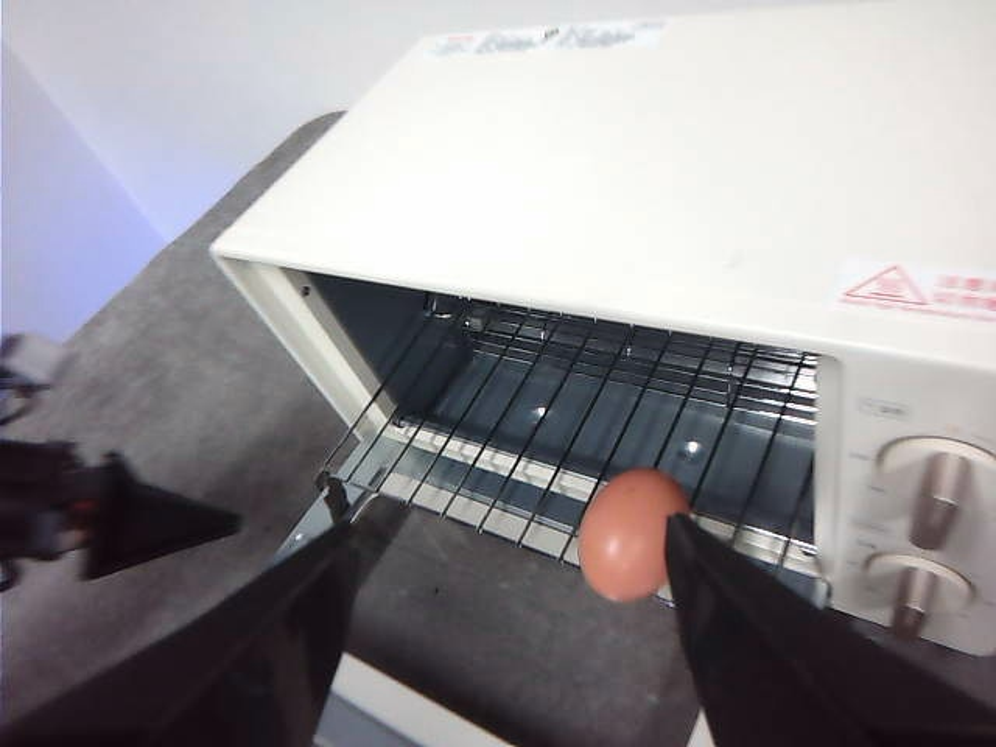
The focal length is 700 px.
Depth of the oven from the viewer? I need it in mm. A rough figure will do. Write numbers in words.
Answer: Two hundred sixty-six millimetres
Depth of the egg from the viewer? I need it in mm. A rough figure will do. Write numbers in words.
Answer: Two hundred eighty-six millimetres
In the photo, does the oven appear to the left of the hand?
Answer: No
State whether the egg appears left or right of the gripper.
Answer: Right
